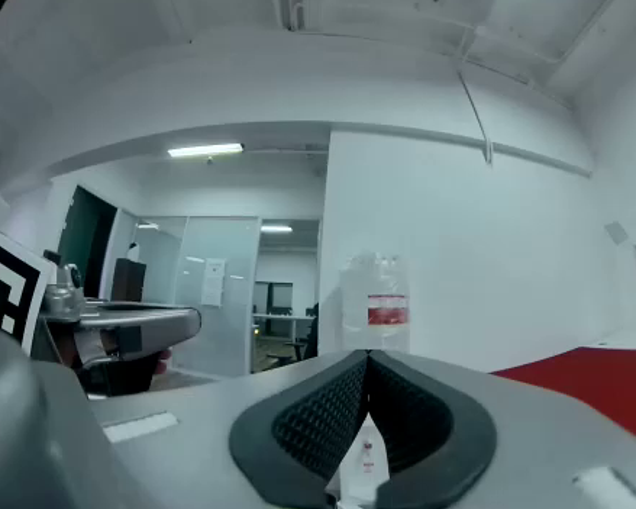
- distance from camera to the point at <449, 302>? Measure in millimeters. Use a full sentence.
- Measured from the camera, the point at <449, 302> is 949 mm away.
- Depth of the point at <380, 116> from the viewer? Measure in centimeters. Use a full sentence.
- The distance between the lens and the point at <380, 116> is 104.3 cm.
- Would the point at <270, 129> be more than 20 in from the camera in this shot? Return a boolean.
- True
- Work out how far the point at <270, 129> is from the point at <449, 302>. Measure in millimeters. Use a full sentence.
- The Euclidean distance from the point at <270, 129> to the point at <449, 302> measures 1393 mm.
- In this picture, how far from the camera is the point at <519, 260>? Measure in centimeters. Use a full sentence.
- Looking through the camera, the point at <519, 260> is about 90.0 cm away.
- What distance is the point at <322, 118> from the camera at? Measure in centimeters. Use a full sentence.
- Relative to the camera, the point at <322, 118> sits at a depth of 108.7 cm.
